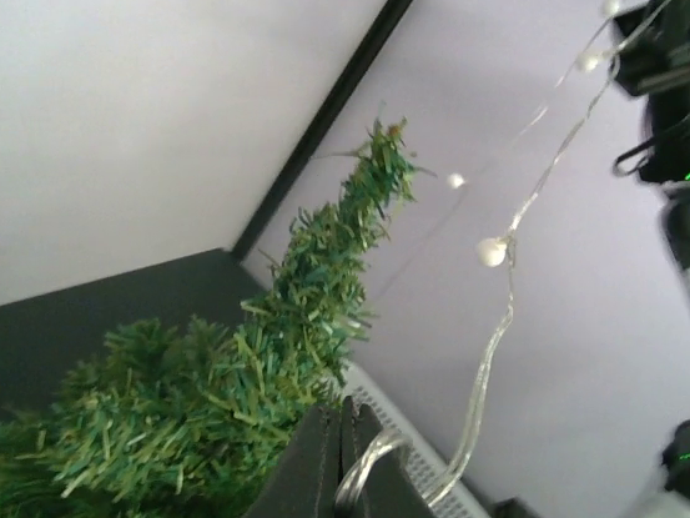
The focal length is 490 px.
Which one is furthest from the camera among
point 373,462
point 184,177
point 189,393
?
point 184,177

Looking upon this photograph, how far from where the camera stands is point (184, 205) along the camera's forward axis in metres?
0.77

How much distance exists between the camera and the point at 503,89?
80.2 centimetres

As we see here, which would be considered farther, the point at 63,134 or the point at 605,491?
the point at 605,491

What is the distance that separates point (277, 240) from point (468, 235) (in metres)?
0.40

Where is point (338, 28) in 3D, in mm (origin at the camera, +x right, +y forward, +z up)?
(-10, 765, 362)

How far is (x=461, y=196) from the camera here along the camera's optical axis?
86.1 cm

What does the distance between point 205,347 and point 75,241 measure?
43.6 centimetres

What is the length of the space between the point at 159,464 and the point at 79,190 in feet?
1.46

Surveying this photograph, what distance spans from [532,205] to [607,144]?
142 millimetres

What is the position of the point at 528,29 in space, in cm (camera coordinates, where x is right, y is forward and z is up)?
(29.0, 77.1, 36.3)

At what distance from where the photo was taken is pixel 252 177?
0.90 metres

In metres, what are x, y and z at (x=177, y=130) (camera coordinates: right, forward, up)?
(-0.218, 0.635, 0.168)

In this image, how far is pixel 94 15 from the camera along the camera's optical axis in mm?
433

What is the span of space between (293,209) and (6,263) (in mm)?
538

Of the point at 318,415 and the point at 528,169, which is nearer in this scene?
the point at 318,415

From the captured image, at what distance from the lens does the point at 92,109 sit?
50.4 cm

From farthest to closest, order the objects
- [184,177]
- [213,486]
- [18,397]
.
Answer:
[184,177], [18,397], [213,486]

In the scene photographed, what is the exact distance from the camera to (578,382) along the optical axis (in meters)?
0.84

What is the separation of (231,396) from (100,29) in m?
0.40

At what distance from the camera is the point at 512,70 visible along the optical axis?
2.597 feet

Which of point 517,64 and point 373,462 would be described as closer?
point 373,462

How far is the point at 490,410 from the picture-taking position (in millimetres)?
909
